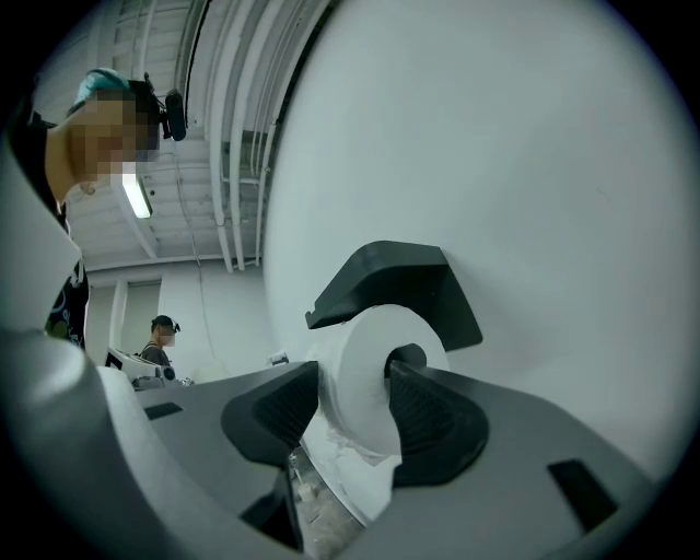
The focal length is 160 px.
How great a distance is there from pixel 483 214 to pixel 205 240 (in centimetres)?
296.4

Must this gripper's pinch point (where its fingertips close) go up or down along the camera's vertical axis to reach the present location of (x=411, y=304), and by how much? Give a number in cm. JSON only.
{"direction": "up", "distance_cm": 2.4}

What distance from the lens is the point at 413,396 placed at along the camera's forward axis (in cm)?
7.1

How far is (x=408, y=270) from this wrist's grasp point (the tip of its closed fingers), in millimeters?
81

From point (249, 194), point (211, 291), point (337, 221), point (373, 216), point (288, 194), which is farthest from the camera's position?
point (211, 291)

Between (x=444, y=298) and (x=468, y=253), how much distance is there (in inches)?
1.92

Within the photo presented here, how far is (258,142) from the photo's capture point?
1.048 meters

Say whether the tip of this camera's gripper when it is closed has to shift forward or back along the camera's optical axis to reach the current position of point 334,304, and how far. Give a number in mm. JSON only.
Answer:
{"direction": "forward", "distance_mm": 40}

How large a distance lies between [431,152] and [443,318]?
0.177m

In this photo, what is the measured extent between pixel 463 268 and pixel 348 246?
0.199 m

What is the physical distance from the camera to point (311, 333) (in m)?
0.519

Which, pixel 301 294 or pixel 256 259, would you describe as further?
pixel 256 259

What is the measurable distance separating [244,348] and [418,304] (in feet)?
7.879

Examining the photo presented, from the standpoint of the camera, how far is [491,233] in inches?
4.29

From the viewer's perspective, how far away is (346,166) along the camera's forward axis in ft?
0.921

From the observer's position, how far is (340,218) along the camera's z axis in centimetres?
30.9

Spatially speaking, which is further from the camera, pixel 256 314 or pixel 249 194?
pixel 256 314

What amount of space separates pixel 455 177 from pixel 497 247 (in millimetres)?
76

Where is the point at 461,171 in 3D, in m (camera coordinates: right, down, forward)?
(0.102, -0.101, 0.121)

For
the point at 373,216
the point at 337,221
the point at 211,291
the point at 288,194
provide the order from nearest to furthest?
1. the point at 373,216
2. the point at 337,221
3. the point at 288,194
4. the point at 211,291

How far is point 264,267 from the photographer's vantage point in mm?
2220

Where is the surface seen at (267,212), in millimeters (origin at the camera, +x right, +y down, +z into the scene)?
(-874, -700, 1548)

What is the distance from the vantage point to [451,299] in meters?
0.145

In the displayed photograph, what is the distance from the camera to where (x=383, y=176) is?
0.205 m

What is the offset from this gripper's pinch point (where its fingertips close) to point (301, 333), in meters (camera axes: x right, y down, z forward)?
(-0.193, 0.162, 0.525)

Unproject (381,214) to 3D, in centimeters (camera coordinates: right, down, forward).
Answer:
(4.1, -8.9, 21.7)

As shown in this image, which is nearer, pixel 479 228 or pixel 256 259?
pixel 479 228
